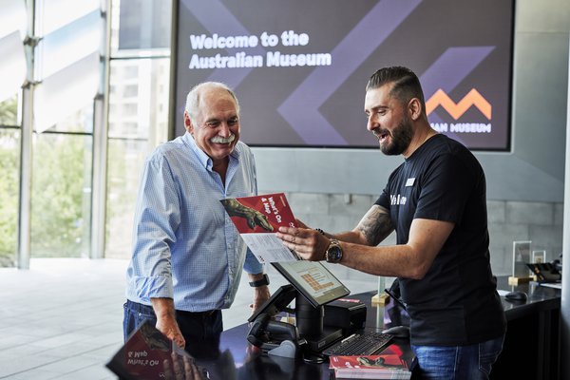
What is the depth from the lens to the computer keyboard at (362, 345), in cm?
265.0
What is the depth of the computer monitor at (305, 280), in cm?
257.4
